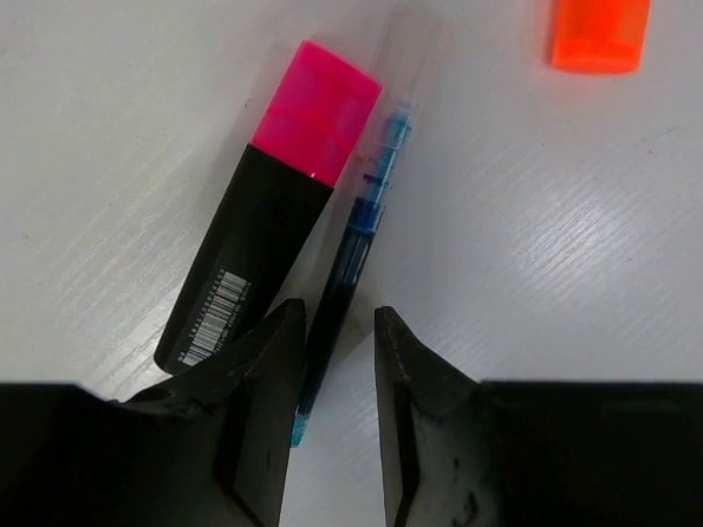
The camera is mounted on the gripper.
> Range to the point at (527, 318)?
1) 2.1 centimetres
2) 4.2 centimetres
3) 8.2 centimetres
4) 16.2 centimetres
4) 16.2 centimetres
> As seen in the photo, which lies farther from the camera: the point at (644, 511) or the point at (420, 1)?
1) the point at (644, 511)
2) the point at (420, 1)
2) the point at (420, 1)
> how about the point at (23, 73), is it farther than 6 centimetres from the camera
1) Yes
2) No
1) Yes
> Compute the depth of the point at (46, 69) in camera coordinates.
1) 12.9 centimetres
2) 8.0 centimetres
1) 12.9 centimetres
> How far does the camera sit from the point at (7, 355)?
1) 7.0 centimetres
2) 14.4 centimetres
2) 14.4 centimetres
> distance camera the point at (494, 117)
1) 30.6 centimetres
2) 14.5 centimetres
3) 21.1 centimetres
2) 14.5 centimetres
